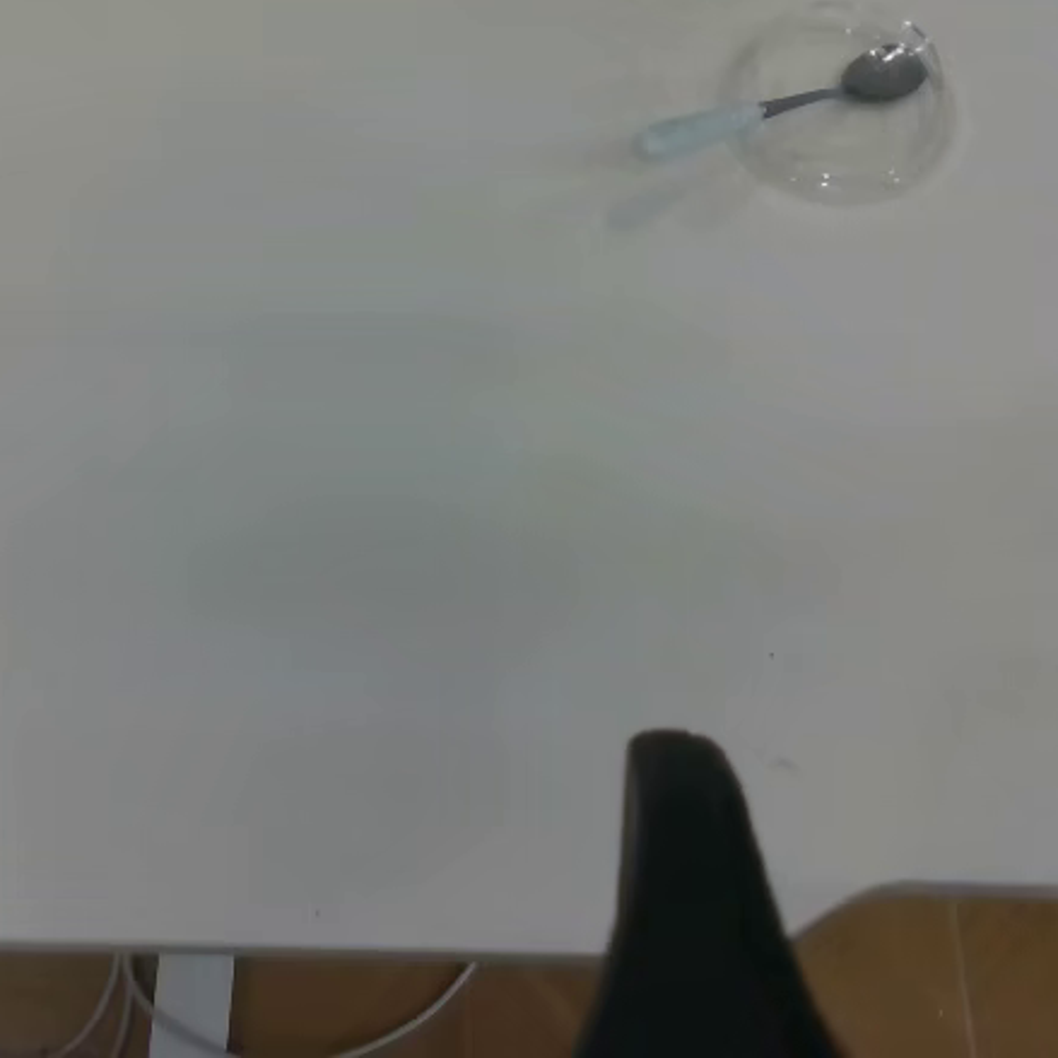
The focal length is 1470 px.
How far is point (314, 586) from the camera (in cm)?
49.6
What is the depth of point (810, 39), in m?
0.592
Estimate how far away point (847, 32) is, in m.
0.593
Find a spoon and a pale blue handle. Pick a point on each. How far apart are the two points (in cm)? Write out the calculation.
Spoon: pixel (890, 71), depth ≈ 58.2 cm
Pale blue handle: pixel (676, 136), depth ≈ 57.1 cm
Offset across the image ≈ 8.9 cm
Depth offset = 58.2 − 57.1 = 1.1 cm
Distance = √(offset across the image² + depth offset²) = √(8.9² + 1.1²) = 9.0 cm
